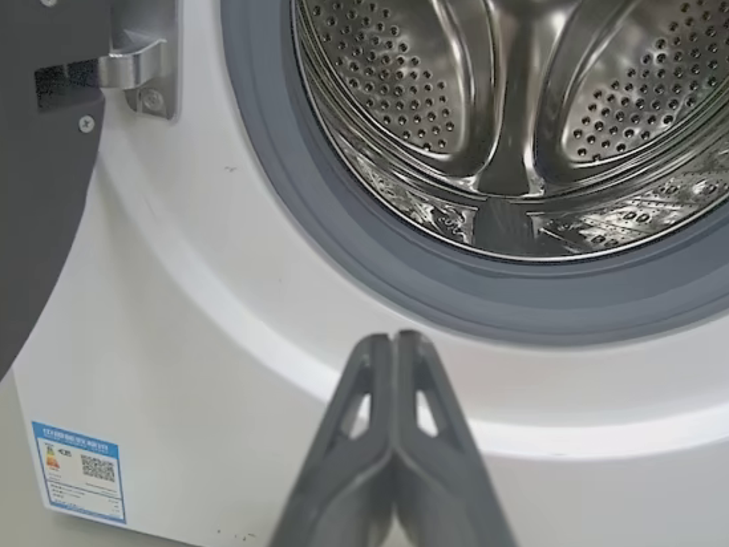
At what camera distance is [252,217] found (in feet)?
1.290

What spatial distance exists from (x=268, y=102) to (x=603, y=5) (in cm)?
43.3

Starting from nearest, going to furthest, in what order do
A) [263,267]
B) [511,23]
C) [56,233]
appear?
[56,233] → [263,267] → [511,23]

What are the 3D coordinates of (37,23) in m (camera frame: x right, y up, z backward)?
(-0.128, 0.098, -0.270)

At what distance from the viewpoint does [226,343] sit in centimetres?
42.2

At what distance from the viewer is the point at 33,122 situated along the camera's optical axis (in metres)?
0.287

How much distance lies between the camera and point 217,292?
1.369ft

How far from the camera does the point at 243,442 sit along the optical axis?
47.4 centimetres

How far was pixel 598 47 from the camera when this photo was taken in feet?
2.155

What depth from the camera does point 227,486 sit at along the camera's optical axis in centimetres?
50.7

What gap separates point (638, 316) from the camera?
377 millimetres

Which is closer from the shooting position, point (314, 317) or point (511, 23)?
point (314, 317)

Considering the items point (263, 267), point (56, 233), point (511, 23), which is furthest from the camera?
point (511, 23)

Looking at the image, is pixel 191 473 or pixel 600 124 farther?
pixel 600 124

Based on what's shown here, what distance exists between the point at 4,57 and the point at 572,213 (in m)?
0.572

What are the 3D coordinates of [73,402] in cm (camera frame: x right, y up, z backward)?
(-21.0, -9.5, -48.3)

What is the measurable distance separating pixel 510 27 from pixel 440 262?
34.3cm

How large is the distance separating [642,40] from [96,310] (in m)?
0.558

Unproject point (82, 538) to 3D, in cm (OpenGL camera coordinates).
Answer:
(-25.1, -23.7, -58.6)

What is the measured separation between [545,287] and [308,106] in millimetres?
183

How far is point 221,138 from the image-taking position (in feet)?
1.215

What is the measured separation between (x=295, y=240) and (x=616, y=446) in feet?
0.808

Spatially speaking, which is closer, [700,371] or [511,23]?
[700,371]
